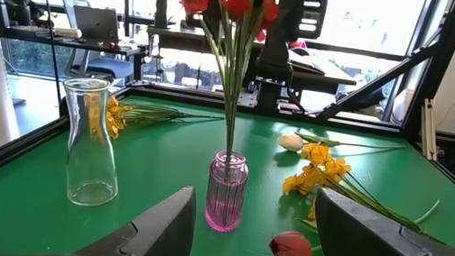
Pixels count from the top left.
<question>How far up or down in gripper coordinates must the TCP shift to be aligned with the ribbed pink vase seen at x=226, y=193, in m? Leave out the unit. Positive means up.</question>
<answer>-0.092</answer>
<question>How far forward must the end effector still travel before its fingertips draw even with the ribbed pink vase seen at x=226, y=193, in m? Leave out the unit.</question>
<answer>0.173</answer>
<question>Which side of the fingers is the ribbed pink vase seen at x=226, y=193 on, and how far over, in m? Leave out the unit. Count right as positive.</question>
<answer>-0.016</answer>
